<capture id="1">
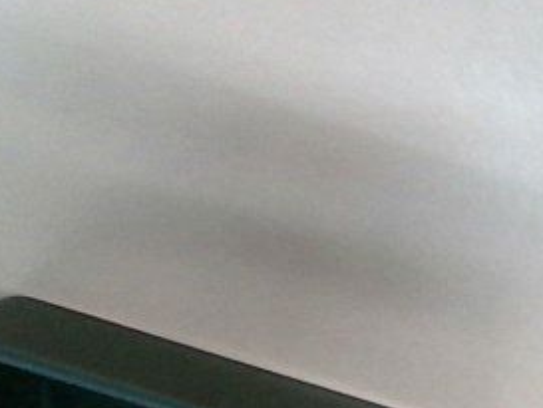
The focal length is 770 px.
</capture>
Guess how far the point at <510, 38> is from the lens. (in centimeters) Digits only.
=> 40.2
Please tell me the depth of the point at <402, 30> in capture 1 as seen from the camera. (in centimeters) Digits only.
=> 41.2
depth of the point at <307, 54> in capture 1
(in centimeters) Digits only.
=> 42.4
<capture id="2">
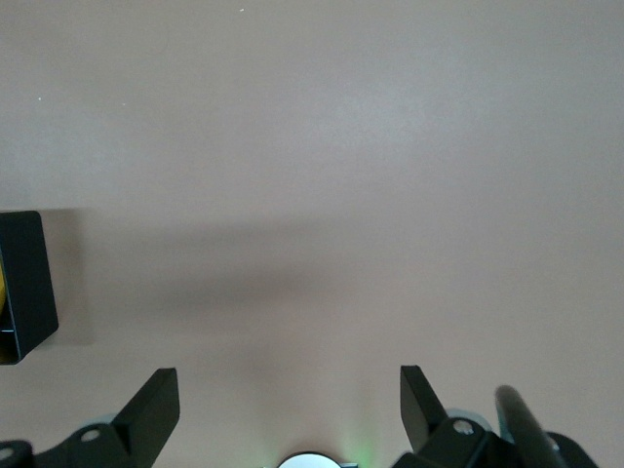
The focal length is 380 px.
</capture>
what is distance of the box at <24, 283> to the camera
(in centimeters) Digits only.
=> 58.5
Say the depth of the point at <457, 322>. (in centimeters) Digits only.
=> 66.0
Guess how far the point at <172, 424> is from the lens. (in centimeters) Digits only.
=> 14.2
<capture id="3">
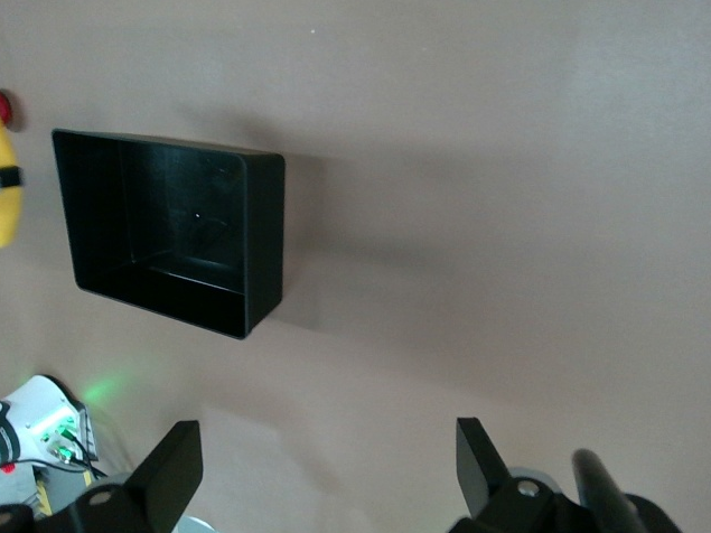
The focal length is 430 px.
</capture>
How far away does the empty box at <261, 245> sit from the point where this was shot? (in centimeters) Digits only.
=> 53.4
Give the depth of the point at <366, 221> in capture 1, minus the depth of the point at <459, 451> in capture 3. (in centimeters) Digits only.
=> 28.7
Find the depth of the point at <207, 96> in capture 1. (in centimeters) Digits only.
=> 43.7
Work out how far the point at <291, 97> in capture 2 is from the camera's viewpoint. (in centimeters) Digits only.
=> 59.6
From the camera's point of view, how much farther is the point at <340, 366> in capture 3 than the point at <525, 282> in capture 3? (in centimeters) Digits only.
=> 14.4
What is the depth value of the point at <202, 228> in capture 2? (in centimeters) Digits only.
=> 64.2
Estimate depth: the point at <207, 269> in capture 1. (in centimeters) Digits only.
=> 45.0
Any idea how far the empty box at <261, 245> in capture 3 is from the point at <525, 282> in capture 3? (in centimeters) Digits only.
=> 31.8
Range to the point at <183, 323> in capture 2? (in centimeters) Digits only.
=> 67.7
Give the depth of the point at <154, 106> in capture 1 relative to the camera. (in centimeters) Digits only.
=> 44.3
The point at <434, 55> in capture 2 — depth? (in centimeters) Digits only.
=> 57.6
